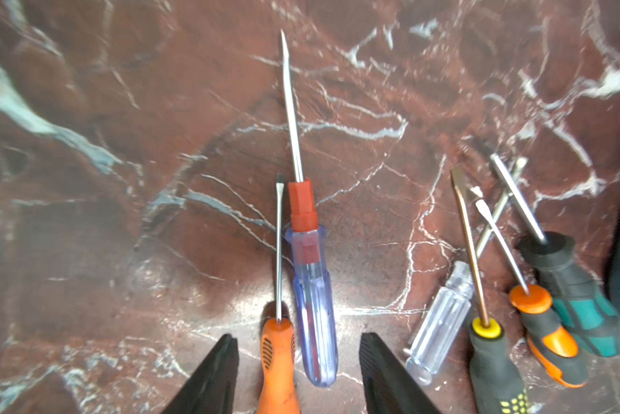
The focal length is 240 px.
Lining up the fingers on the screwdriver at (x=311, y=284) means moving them 0.7 cm to the right and 0.0 cm up.
